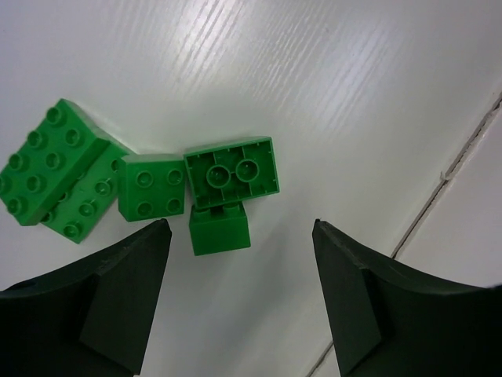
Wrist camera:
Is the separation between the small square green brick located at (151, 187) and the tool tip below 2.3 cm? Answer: No
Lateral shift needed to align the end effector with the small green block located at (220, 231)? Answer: It's 1.1 cm left.
